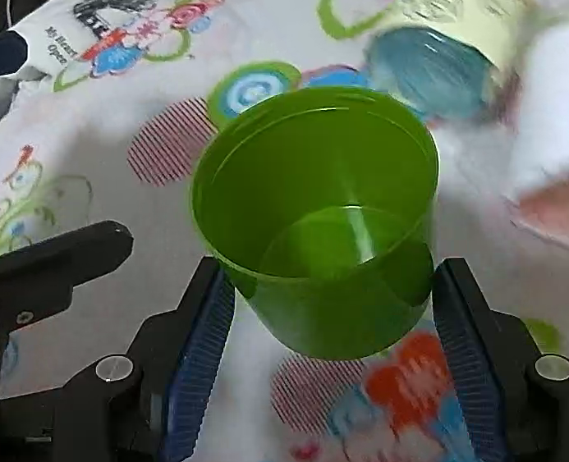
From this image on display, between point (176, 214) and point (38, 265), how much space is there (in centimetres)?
12.5

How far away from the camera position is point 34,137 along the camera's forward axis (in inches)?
12.14

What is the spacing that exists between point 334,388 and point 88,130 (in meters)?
0.217

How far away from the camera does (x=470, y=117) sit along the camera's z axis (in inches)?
8.89

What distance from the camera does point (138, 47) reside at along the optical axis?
0.336m

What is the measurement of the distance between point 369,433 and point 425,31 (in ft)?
0.522

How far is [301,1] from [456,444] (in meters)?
0.287

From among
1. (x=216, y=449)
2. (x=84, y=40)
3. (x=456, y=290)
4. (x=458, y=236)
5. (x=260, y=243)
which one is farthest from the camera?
(x=84, y=40)

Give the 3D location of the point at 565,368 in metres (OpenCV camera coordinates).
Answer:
(0.045, 0.024, 0.072)

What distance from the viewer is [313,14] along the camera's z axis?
308mm

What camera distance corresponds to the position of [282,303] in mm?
100

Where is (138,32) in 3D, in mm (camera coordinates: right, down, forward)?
(-112, -143, 345)

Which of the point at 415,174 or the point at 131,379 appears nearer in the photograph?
the point at 131,379

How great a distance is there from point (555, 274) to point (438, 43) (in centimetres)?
10.7

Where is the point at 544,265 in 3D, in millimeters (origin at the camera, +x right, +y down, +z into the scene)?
(104, 17, 185)

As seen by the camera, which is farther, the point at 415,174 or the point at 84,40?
the point at 84,40

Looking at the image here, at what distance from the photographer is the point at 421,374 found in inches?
7.00

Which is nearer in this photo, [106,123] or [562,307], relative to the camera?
[562,307]

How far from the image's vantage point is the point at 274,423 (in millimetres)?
182

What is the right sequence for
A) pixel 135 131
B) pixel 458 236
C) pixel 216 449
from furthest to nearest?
pixel 135 131, pixel 458 236, pixel 216 449

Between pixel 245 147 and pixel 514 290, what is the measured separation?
5.01 inches

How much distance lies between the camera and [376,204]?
130mm

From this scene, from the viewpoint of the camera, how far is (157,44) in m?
0.331
